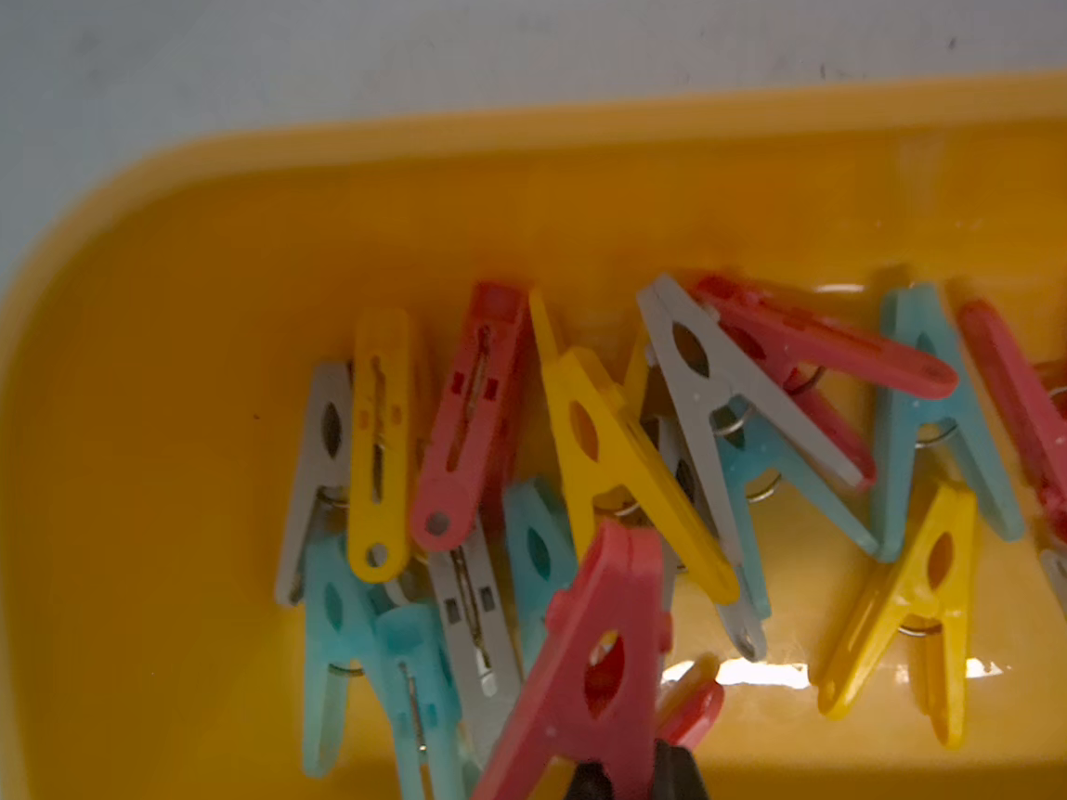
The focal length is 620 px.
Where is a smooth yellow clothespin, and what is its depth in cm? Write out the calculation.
Location: (393, 393)
Edge pixels: (383, 582), (395, 310)
Apparent span = √((395 − 383)² + (582 − 310)²) = 272 px
Actual span ≈ 5.3 cm
Depth = focal length × actual span / apparent span = 620 × 5.3 / 272 = 12.1 cm
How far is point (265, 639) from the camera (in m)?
0.14
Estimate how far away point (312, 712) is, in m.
0.14
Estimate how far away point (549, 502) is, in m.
0.13
